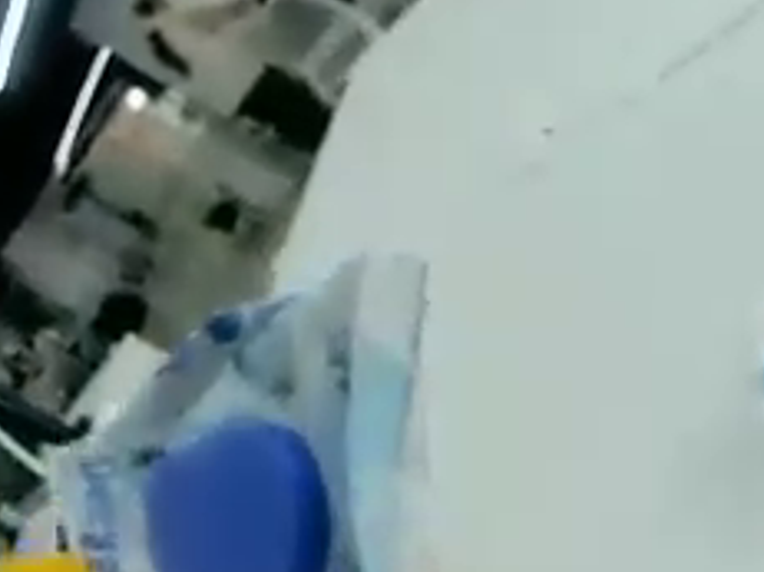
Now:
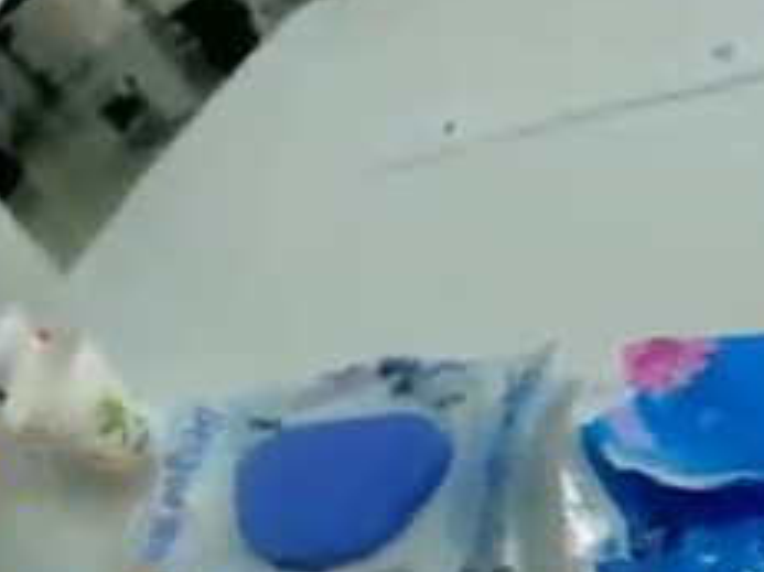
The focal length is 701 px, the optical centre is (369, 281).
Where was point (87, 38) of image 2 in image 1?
[163, 161]
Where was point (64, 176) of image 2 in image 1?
[191, 296]
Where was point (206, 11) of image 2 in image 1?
[267, 97]
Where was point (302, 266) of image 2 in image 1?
[460, 305]
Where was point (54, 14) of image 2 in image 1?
[123, 151]
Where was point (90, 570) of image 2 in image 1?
out of view
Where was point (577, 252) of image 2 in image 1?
[706, 205]
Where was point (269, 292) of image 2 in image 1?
[438, 340]
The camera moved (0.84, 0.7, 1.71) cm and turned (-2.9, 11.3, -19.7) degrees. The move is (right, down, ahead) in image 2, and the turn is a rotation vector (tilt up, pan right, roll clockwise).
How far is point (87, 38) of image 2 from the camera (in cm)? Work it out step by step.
Match in image 1: (163, 161)
Lens distortion: too large to triangulate
Estimated depth ~ 415.7 cm
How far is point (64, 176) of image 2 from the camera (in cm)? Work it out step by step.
Match in image 1: (191, 296)
Lens distortion: too large to triangulate
Estimated depth ~ 436.1 cm
